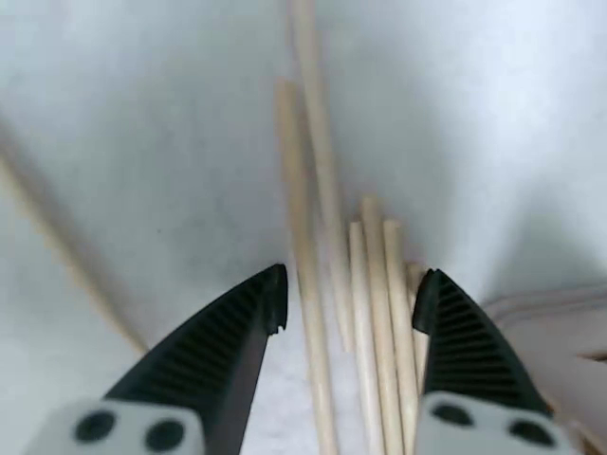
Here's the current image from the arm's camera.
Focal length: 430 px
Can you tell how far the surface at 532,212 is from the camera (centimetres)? Approximately 14.7 cm.
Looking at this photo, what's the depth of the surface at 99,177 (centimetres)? Approximately 12.0 cm.
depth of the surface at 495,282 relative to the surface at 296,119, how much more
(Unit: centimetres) Approximately 2.6 cm.
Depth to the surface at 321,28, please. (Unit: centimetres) Approximately 12.1 cm.
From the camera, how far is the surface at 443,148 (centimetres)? Approximately 13.6 cm.
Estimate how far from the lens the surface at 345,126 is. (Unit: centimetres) Approximately 12.9 cm.
